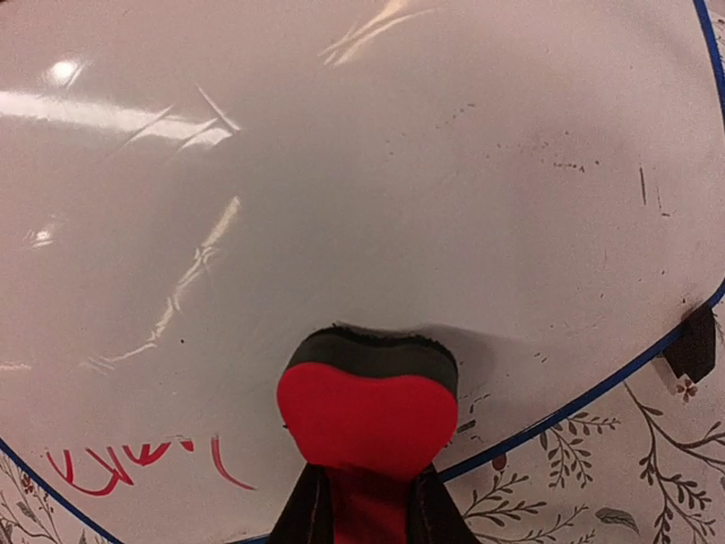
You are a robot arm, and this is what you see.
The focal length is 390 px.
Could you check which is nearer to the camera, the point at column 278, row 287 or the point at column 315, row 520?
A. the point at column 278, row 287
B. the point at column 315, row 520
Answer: B.
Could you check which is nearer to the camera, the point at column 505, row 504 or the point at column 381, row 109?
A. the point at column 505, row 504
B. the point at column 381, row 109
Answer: B.
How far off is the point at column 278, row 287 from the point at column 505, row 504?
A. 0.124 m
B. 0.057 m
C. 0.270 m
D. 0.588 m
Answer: A.
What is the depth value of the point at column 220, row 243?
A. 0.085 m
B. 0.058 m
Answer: A.
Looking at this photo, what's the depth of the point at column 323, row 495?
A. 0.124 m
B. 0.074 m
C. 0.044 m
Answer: B.
